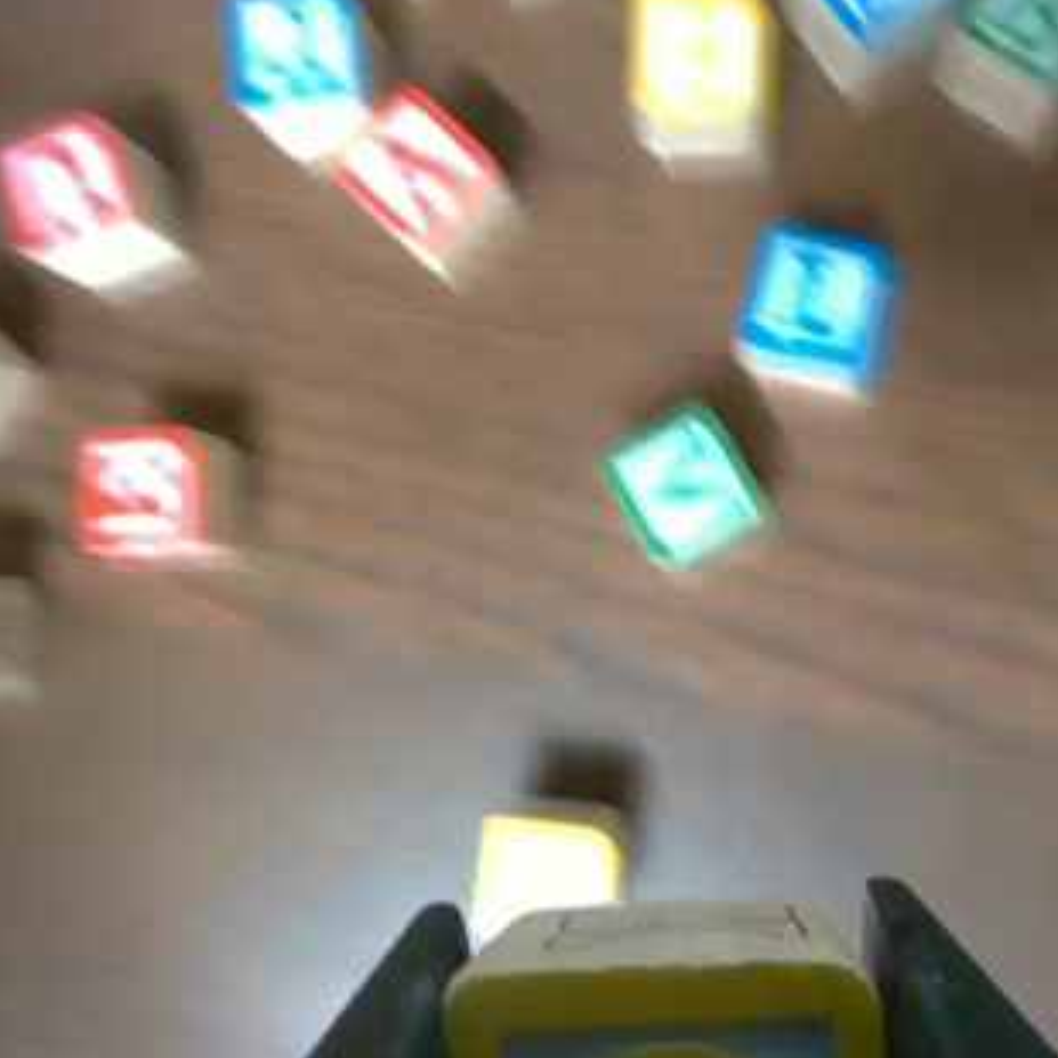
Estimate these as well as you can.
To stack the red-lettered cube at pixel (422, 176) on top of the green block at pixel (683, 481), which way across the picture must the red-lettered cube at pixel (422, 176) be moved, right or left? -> right
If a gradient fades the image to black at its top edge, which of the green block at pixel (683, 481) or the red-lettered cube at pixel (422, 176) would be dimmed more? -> the red-lettered cube
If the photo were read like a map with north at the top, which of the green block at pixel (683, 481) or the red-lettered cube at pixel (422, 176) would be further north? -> the red-lettered cube
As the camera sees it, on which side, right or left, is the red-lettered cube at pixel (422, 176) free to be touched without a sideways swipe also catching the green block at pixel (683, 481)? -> left
